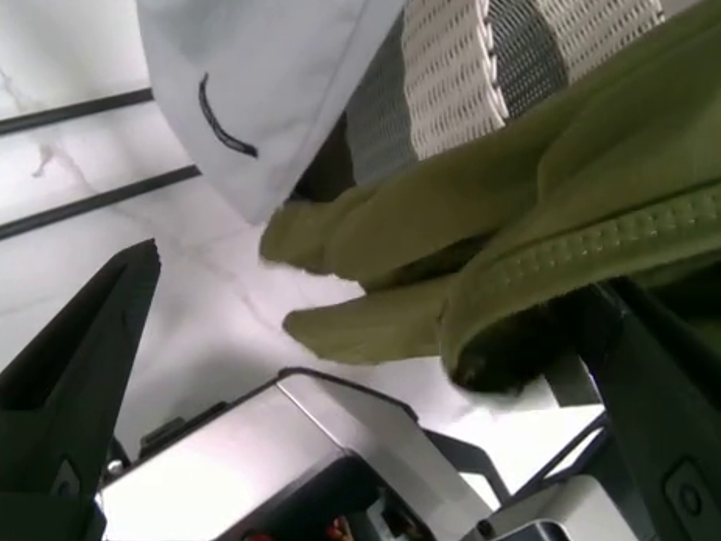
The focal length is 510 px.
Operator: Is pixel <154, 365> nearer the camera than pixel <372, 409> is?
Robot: no
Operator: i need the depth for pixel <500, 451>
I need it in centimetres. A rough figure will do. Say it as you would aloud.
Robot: ninety-one centimetres
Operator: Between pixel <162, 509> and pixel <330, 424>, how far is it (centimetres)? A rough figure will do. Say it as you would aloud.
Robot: eighteen centimetres
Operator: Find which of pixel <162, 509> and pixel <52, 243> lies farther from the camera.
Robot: pixel <52, 243>
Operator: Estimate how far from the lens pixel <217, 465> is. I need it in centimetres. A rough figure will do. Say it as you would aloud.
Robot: forty-six centimetres
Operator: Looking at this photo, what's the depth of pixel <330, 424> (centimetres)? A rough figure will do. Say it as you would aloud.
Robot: fifty-two centimetres
